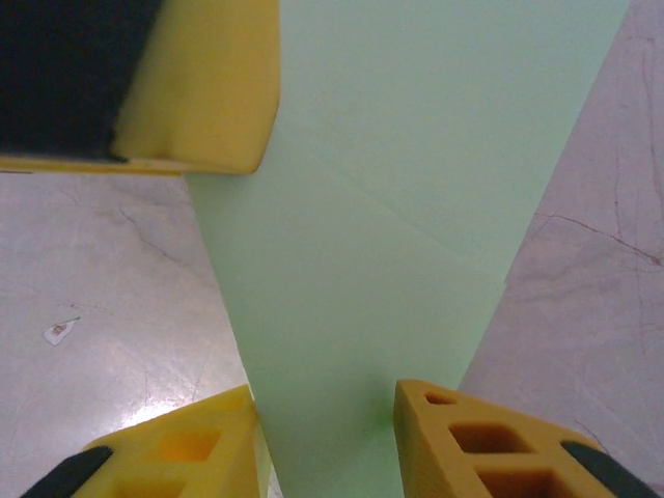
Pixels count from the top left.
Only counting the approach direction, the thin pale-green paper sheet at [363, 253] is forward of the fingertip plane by 2.1 centimeters.
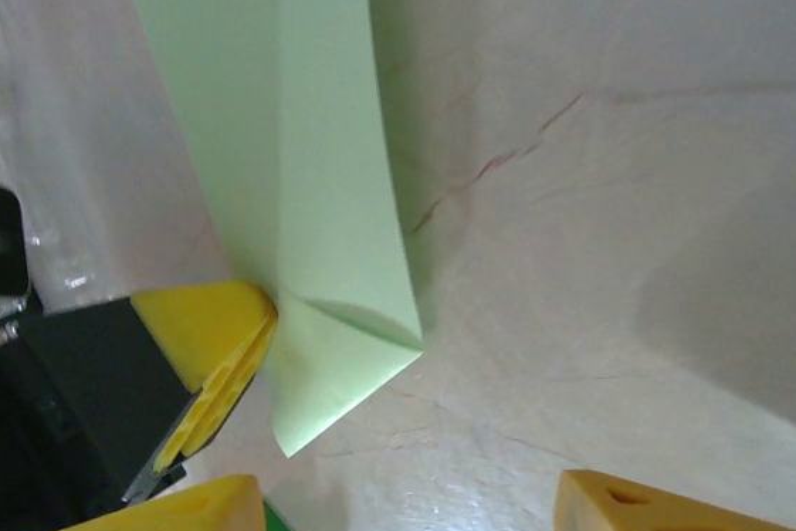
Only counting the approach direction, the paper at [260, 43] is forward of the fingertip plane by 8.3 centimeters.
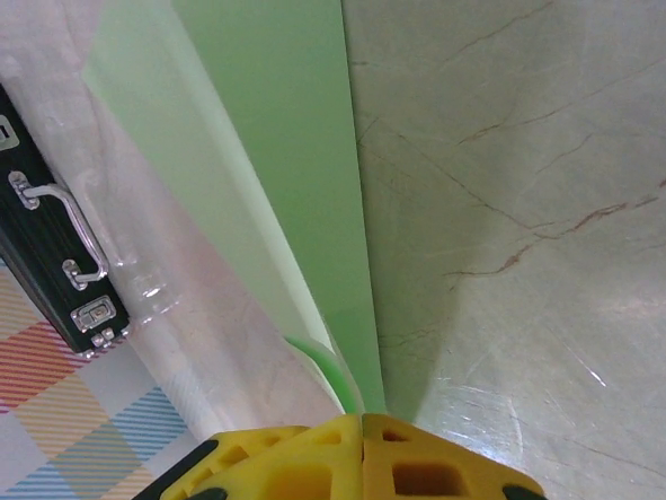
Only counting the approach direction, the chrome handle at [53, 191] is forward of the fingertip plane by 31.8 centimeters.
